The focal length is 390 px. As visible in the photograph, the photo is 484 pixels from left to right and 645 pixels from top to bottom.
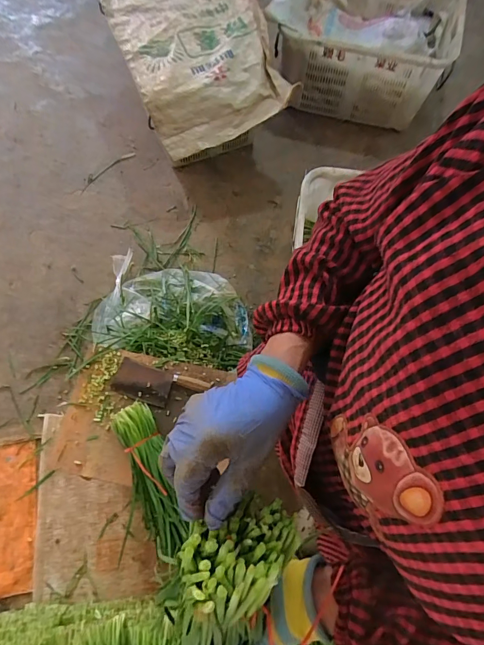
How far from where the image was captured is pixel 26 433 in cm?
130.2

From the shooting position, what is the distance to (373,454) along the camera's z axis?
10.78 inches

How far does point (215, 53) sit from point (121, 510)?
1477 mm

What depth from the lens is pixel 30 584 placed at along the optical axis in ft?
3.662

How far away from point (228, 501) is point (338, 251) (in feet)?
0.834

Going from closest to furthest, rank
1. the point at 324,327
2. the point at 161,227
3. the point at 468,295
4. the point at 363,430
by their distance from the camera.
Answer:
1. the point at 468,295
2. the point at 363,430
3. the point at 324,327
4. the point at 161,227

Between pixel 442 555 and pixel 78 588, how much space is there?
123.3 centimetres

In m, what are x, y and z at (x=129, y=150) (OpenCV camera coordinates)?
(-0.512, -0.782, 1.749)

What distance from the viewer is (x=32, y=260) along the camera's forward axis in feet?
5.004

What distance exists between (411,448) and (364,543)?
0.668ft

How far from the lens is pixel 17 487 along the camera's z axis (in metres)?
1.205

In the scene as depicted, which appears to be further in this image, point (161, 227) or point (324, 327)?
point (161, 227)

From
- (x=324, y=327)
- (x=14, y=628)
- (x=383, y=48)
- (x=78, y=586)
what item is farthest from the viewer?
(x=383, y=48)

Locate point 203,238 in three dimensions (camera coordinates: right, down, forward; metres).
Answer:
(-0.152, -0.334, 1.526)

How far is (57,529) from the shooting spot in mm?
1172

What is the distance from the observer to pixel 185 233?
1536 mm

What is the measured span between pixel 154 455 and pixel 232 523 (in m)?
0.671

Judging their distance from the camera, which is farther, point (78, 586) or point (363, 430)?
point (78, 586)

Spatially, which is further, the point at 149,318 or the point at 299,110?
the point at 299,110

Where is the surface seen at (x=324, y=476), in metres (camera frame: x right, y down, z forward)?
(0.088, 0.165, 0.414)

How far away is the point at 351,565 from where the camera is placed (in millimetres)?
365

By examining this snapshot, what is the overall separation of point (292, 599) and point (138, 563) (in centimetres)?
96.1

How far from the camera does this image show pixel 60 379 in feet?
4.427
